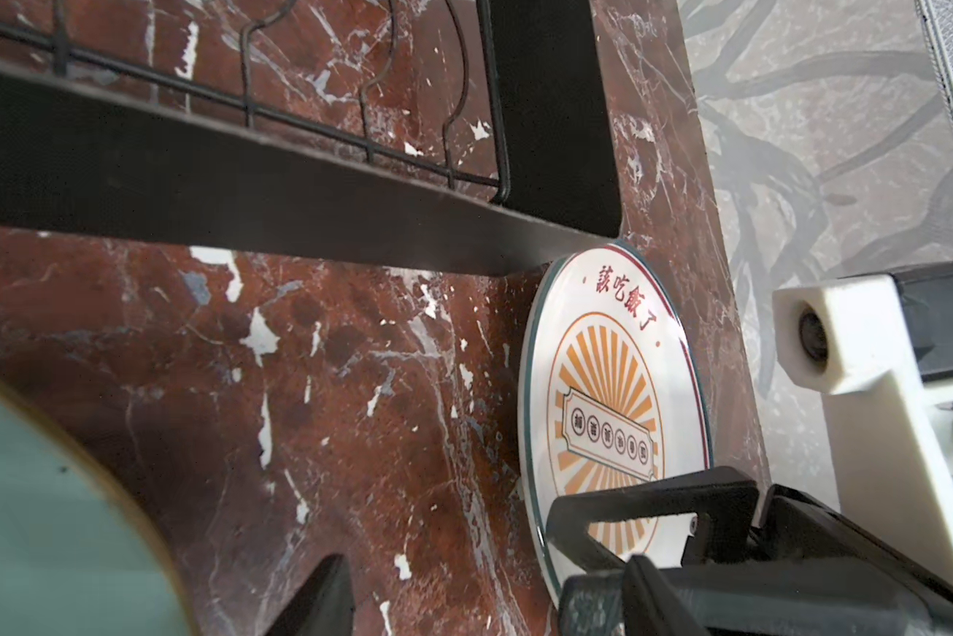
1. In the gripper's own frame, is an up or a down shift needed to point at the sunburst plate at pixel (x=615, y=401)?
down
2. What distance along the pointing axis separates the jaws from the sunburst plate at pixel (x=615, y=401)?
16.2 centimetres
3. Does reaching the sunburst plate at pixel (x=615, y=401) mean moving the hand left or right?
right
